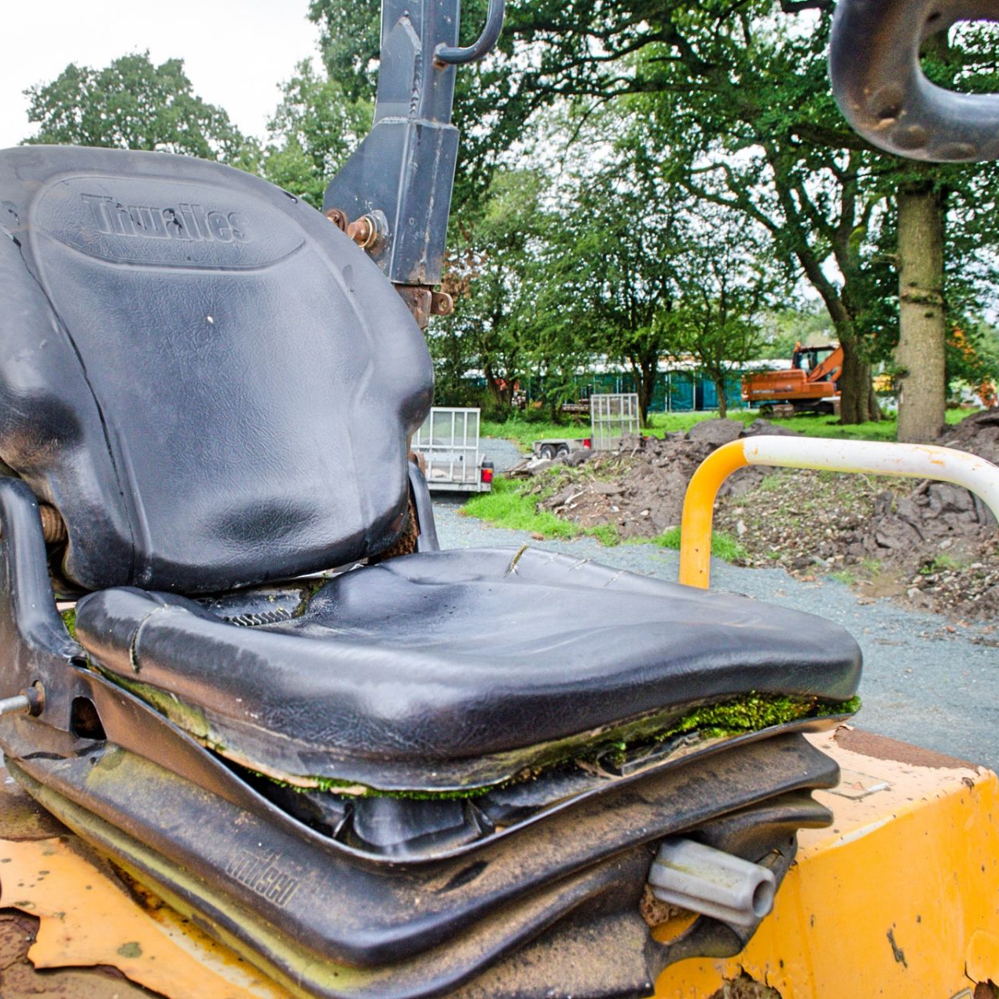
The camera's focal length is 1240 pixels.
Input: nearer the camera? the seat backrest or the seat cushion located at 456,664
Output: The seat cushion
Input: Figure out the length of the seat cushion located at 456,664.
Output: 44.1 cm
